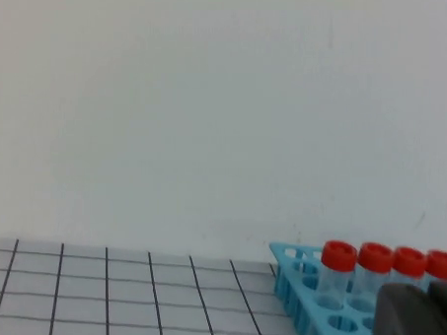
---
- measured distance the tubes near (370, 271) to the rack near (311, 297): 0.056 m
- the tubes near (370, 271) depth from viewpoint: 0.518 m
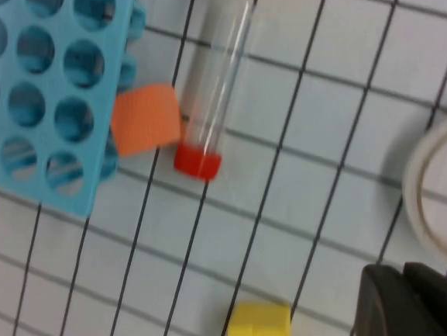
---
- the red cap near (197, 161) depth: 0.291 m
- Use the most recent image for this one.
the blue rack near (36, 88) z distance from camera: 0.277 m
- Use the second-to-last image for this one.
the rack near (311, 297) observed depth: 0.532 m
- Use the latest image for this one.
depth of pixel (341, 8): 0.279 m
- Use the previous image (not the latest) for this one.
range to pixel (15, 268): 0.567 m
